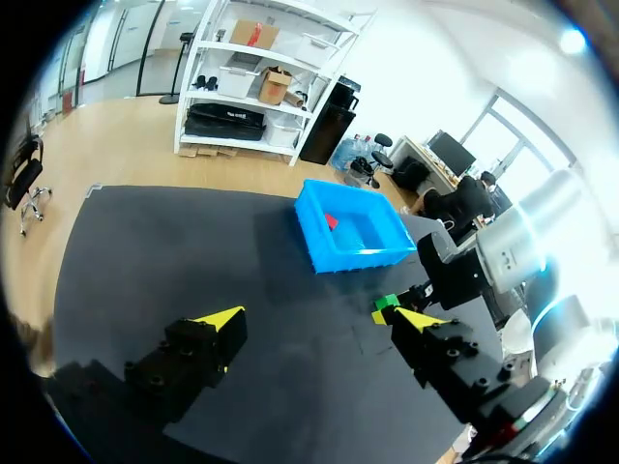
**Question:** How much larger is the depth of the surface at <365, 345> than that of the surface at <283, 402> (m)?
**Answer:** 0.10 metres

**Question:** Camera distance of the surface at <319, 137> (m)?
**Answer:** 1.86 metres

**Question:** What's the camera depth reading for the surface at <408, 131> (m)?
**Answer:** 2.36 metres

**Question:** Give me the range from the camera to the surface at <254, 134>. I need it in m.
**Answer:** 1.56 metres

